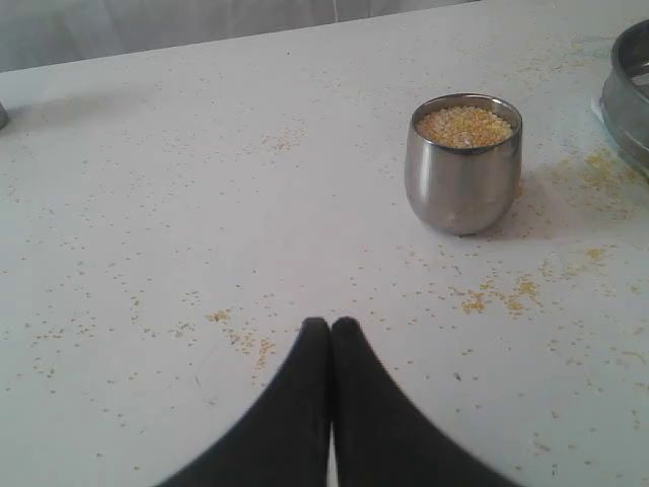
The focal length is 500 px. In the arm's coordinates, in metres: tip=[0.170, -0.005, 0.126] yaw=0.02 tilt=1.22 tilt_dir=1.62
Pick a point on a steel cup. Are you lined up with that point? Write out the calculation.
Steel cup: at (463, 161)
Where the gripper would land, going straight down: below the image
Offset right in the image ≈ 0.075 m
Offset up in the image ≈ 0.173 m
Image right, in the arm's axes = (cos(yaw), sin(yaw)) = (cos(0.02), sin(0.02)) = (1.000, 0.020)
Image up, in the arm's axes = (-sin(yaw), cos(yaw)) = (-0.020, 1.000)
Move = offset right × image right + offset up × image up = 0.075 × (1.000, 0.020) + 0.173 × (-0.020, 1.000) = (0.072, 0.174) m
Target = tip + move = (0.170, -0.005) + (0.072, 0.174) = (0.242, 0.169) m
Length of the move = √(0.072² + 0.174²) = 0.188 m
Lined up (within 0.02 m)? 0.188 ≥ 0.02, so no
